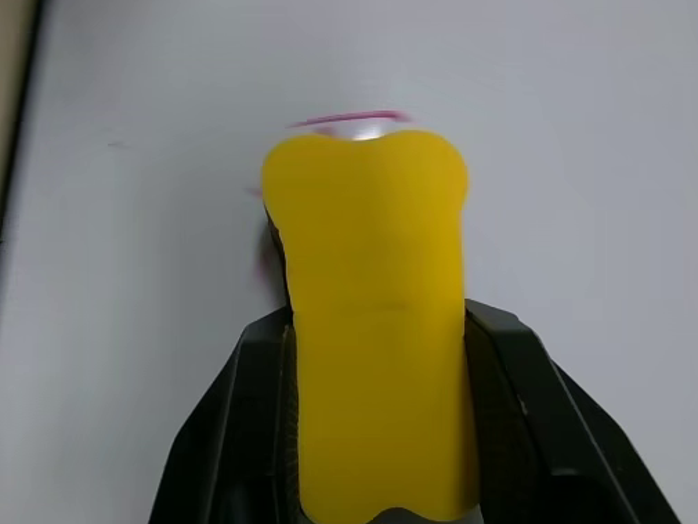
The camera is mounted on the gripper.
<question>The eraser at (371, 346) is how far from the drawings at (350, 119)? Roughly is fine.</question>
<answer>Roughly 6 centimetres in a straight line.</answer>
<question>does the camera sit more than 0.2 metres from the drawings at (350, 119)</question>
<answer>No</answer>
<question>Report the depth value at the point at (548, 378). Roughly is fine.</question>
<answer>Somewhere near 7 centimetres.</answer>
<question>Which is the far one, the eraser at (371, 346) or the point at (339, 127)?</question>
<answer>The point at (339, 127) is deeper.</answer>
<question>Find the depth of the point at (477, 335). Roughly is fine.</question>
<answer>The point at (477, 335) sits about 8 centimetres away.</answer>
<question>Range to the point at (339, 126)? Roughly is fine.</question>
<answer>13 centimetres from the camera.</answer>
